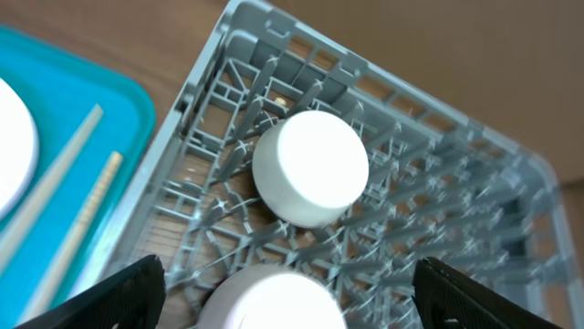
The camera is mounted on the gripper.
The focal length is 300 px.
[request] Give me the depth of the white cup at (311, 164).
[reply] 26.1 centimetres
[request] Does the white cup at (311, 164) have a width larger than 5 centimetres?
[reply] yes
